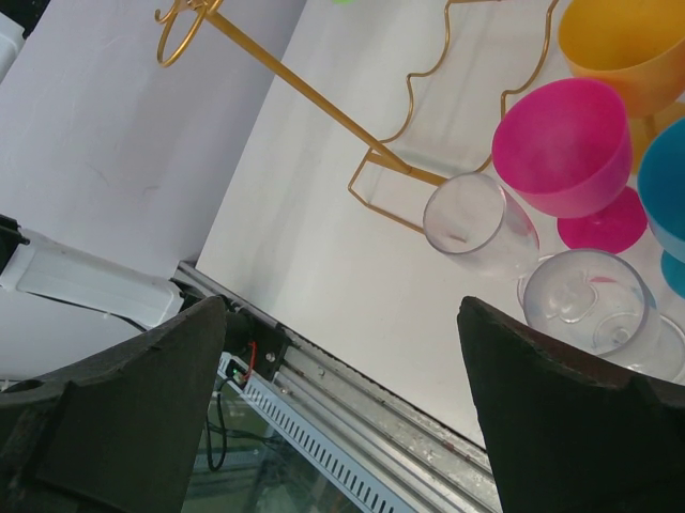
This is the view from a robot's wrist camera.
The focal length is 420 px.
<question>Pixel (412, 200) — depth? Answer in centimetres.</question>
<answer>Roughly 54.2 centimetres from the viewpoint.</answer>
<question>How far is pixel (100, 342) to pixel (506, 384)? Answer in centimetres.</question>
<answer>~89.5 centimetres</answer>
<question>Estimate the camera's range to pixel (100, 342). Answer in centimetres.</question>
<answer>It's about 81.7 centimetres away.</answer>
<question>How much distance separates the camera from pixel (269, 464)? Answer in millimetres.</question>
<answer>Roughly 1201 millimetres.</answer>
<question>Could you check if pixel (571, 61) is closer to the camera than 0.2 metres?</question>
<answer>no</answer>
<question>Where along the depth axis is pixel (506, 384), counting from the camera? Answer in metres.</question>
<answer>0.106 metres, roughly.</answer>
